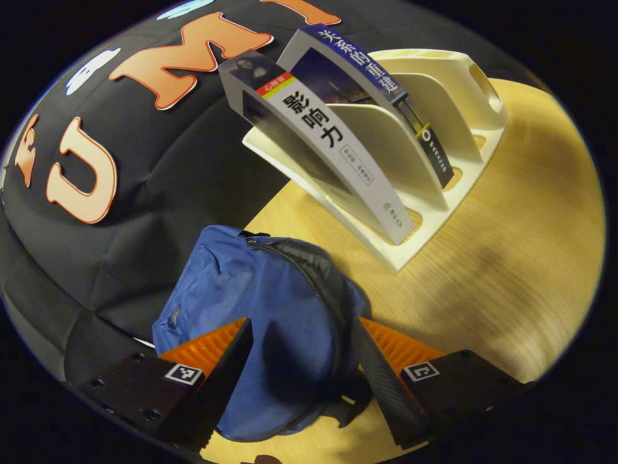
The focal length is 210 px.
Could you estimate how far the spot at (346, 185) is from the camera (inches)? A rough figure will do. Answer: Approximately 6 in.
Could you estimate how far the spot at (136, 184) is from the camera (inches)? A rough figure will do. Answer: Approximately 15 in.
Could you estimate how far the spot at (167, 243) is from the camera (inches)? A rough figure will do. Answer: Approximately 20 in.
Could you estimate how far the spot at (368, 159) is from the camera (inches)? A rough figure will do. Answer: Approximately 6 in.
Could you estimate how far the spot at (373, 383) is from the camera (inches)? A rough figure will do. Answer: Approximately 3 in.
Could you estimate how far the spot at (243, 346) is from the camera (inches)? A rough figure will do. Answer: Approximately 5 in.
